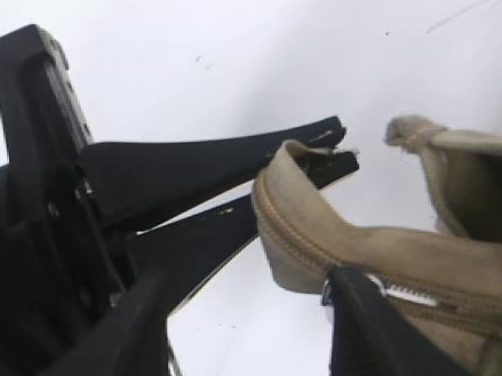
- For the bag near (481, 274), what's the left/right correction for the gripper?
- right 5 cm
